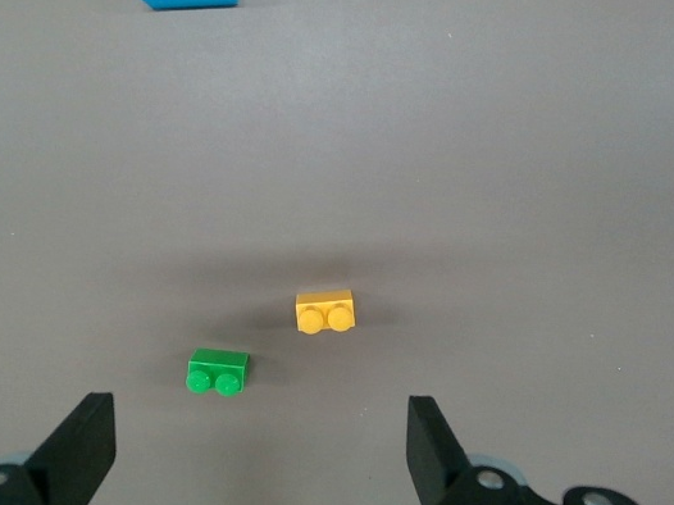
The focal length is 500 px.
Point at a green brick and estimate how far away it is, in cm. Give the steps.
Location: (221, 369)
Edge pixels: (188, 369), (247, 375)
Apparent span = √((247 − 188)² + (375 − 369)²) = 59 px
Real span ≈ 6.3 cm
Depth = focal length × real span / apparent span = 500 × 6.3 / 59 = 53.4 cm
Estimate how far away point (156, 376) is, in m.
0.59
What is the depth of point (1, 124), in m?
0.54
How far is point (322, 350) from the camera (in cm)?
58.3
